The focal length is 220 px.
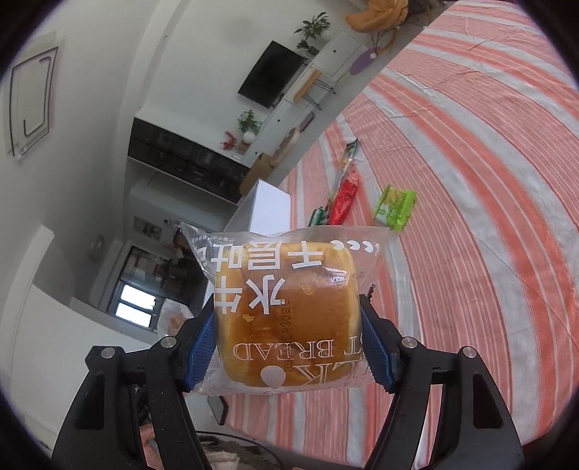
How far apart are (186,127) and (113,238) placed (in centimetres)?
324.0

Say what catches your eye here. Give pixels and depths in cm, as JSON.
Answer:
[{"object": "green packet", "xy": [394, 206], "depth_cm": 25.5}, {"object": "wrapped bread loaf", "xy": [285, 310], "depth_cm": 9.8}]

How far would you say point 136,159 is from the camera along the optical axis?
2.98 m

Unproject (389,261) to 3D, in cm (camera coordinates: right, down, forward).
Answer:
(12.3, 2.6, 24.5)

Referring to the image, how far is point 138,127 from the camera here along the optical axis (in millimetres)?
2546

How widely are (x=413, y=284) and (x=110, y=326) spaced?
145.35 inches

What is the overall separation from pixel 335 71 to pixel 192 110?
1970mm

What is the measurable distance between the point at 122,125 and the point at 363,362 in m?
3.75

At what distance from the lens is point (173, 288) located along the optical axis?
4.66 meters

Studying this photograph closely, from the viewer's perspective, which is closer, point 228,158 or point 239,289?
point 239,289

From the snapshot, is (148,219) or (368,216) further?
(148,219)

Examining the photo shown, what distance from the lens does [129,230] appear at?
444.4cm

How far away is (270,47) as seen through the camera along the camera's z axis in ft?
6.26

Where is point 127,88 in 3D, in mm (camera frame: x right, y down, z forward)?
(-2106, -2007, 1863)

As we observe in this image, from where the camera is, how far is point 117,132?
7.615 feet

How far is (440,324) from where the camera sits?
15.8 centimetres

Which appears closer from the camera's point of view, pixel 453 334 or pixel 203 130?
pixel 453 334

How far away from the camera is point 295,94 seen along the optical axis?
7.413 feet
